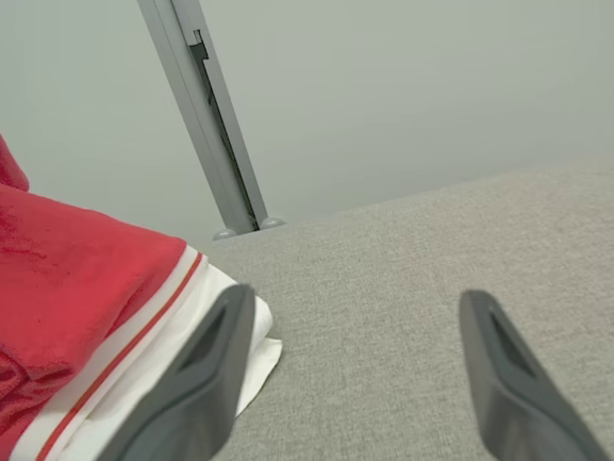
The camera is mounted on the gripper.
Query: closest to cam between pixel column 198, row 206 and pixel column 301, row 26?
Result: pixel column 301, row 26
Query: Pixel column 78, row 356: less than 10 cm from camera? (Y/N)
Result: N
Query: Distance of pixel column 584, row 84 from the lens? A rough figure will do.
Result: 65 cm
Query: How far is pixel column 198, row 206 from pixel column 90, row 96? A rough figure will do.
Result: 19 cm
